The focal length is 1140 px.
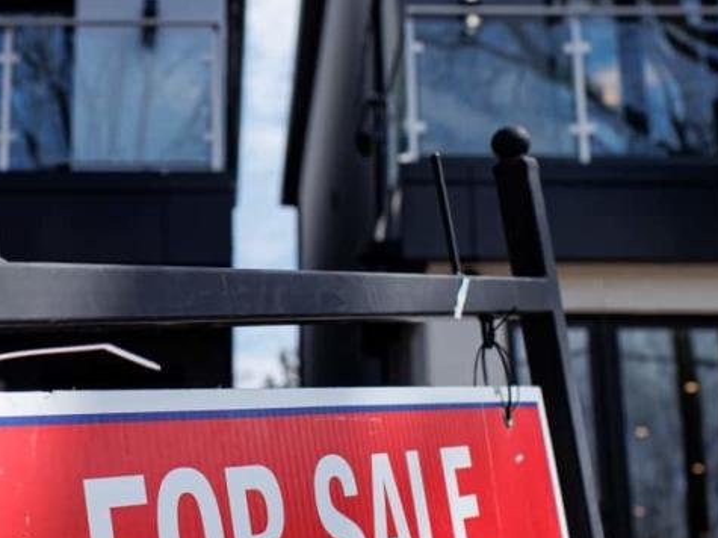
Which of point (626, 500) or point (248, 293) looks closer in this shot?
point (248, 293)

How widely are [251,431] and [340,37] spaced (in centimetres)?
1275

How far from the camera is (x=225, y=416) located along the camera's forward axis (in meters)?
1.28

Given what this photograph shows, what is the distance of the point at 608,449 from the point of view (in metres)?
6.98

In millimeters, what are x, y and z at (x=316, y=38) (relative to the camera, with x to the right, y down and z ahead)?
(-641, -3498, 17049)

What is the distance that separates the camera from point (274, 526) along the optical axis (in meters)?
1.30

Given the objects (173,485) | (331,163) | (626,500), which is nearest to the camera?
(173,485)

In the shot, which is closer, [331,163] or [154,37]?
[154,37]

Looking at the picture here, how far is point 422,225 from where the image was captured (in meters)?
6.94

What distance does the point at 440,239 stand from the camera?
693 cm

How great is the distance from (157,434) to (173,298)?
0.48ft

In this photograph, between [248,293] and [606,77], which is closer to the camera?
[248,293]

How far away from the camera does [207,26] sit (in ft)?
25.3

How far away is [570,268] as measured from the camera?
7.10 meters

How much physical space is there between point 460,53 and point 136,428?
6607 mm

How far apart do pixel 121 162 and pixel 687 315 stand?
3.75 metres

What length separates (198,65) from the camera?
25.2 feet

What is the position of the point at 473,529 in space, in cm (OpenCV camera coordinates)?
(15, 35, 160)

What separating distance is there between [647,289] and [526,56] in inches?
67.0

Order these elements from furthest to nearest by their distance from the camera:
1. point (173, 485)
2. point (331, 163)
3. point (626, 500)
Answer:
point (331, 163), point (626, 500), point (173, 485)

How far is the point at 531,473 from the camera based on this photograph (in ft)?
5.67

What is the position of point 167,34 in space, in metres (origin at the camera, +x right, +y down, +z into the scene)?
(-1.33, -1.62, 7.69)

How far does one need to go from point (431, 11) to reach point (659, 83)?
1.59 m
